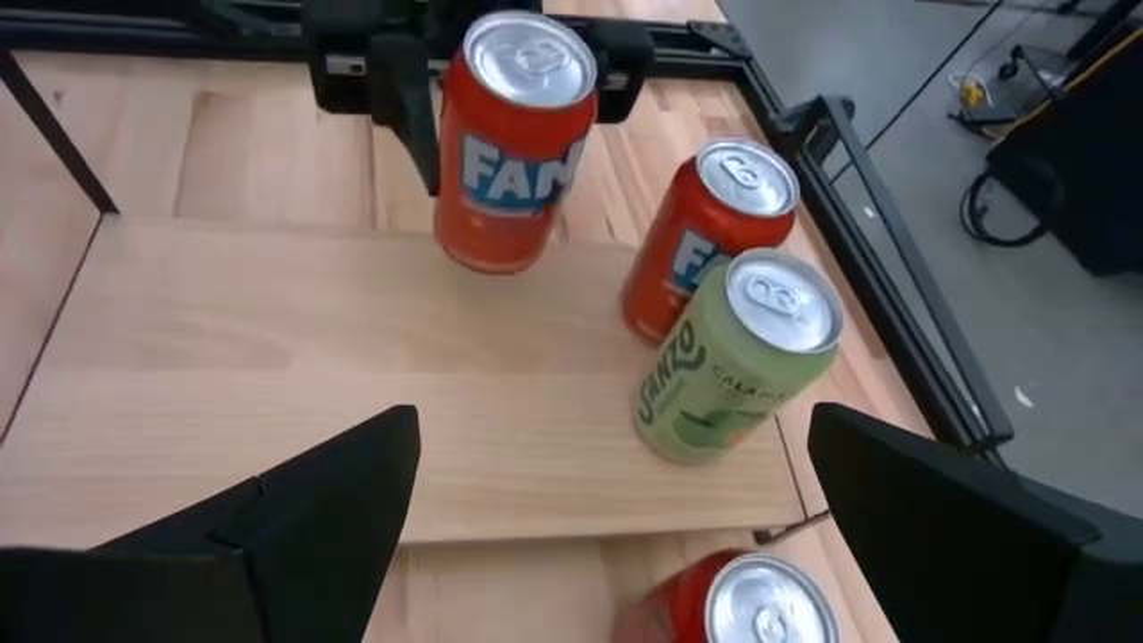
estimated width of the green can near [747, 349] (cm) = 5.9
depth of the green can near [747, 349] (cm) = 24.1
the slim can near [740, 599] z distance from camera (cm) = 21.8
